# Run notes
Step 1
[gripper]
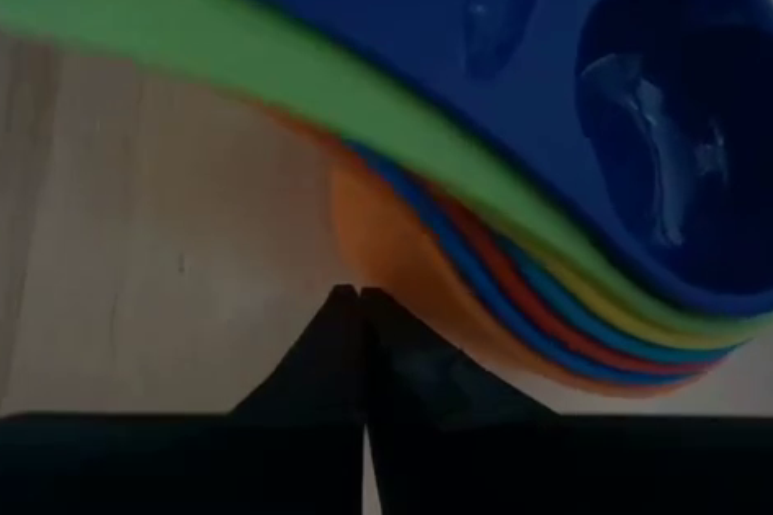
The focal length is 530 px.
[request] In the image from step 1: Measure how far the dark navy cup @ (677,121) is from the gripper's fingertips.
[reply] 6.5cm
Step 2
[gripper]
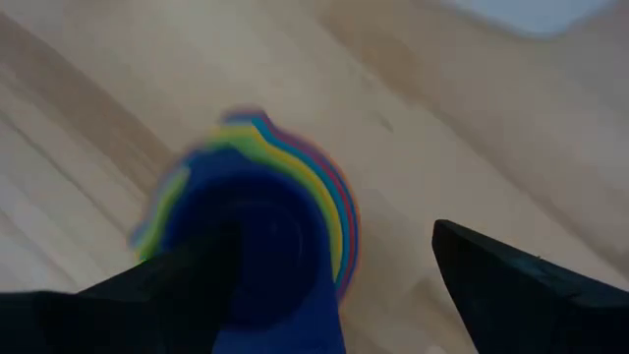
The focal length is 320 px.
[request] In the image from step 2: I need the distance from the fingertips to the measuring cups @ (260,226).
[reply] 2.9cm
